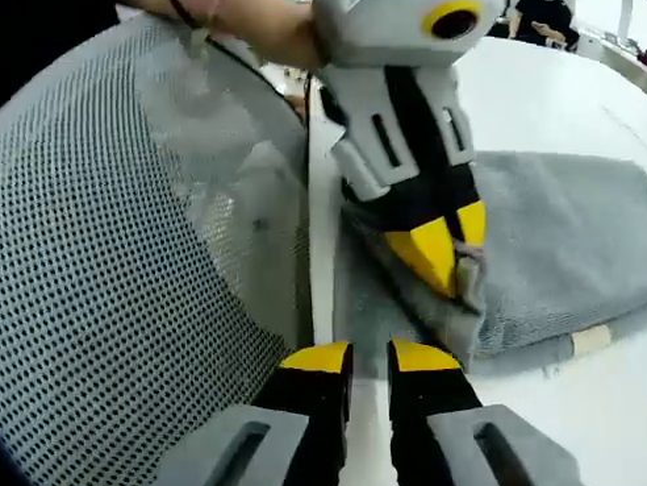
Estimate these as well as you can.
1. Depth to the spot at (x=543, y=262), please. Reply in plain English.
I'd estimate 145 mm.
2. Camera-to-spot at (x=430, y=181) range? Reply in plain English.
It's about 128 mm away.
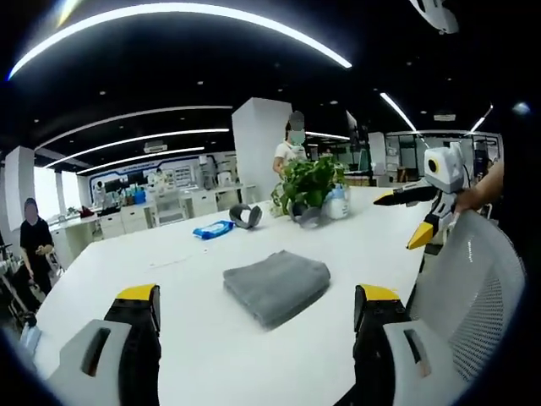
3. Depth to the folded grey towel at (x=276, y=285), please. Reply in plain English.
I'd estimate 316 mm.
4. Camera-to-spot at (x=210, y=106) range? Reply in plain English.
It's about 3614 mm away.
